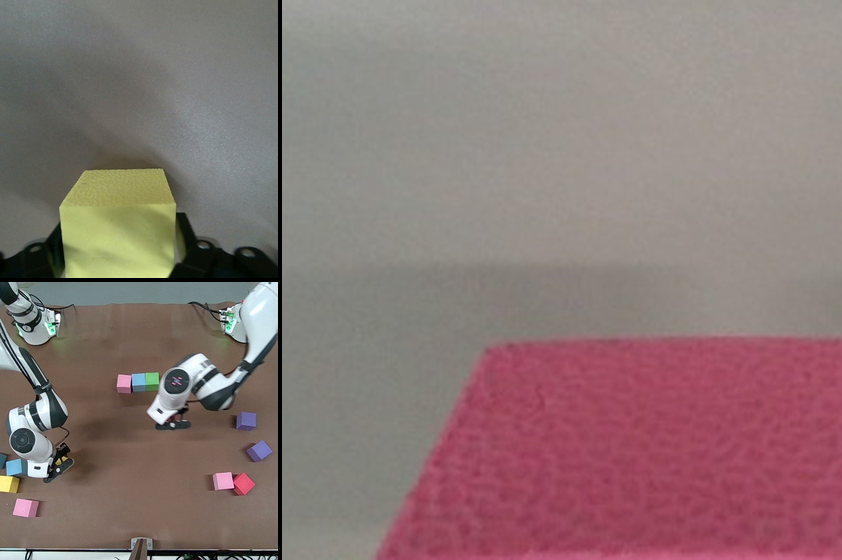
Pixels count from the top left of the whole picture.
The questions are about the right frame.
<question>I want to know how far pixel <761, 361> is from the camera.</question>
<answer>16.3 centimeters</answer>
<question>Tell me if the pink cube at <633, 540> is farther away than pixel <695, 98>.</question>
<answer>no</answer>
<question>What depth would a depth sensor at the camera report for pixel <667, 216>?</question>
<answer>24.9 centimeters</answer>
